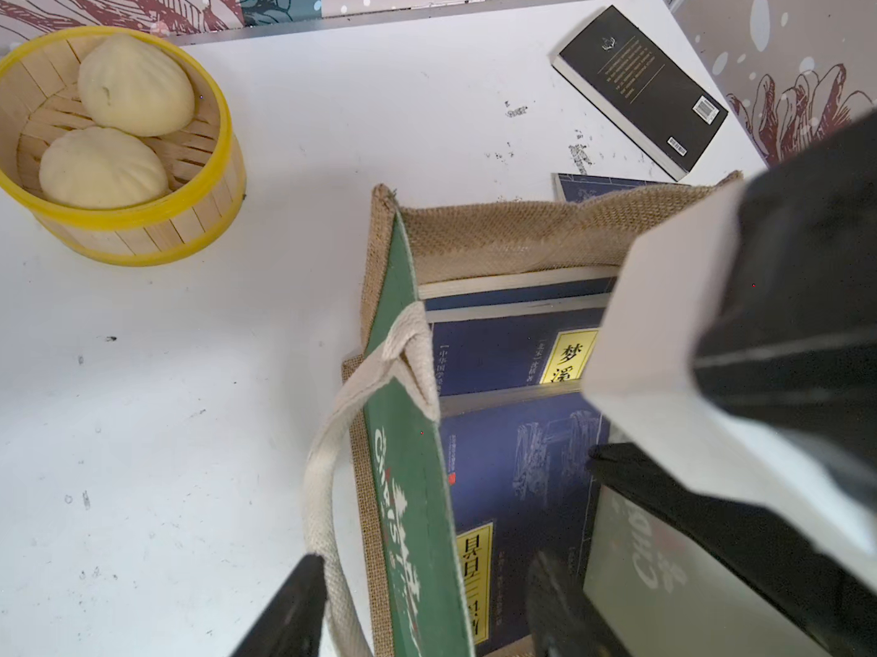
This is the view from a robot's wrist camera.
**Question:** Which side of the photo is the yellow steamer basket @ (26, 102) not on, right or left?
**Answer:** right

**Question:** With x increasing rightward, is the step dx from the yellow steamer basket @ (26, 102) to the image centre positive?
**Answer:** yes

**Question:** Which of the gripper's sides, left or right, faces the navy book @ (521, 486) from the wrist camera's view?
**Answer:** right

